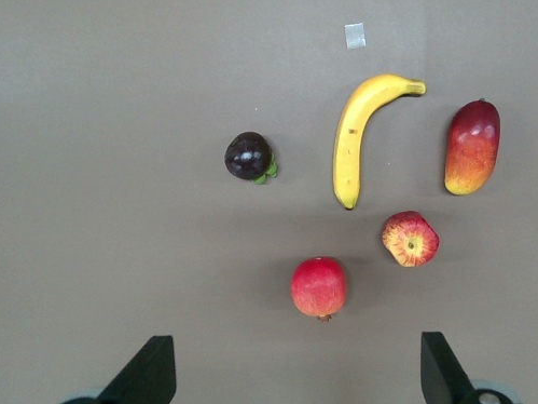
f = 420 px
Turn this picture through a full turn: is the banana at pixel (353, 136) then on the left or right of it?
Right
Which is nearer to bumping into the bottom border of the picture: the apple at pixel (410, 239) or the banana at pixel (353, 136)?
The apple
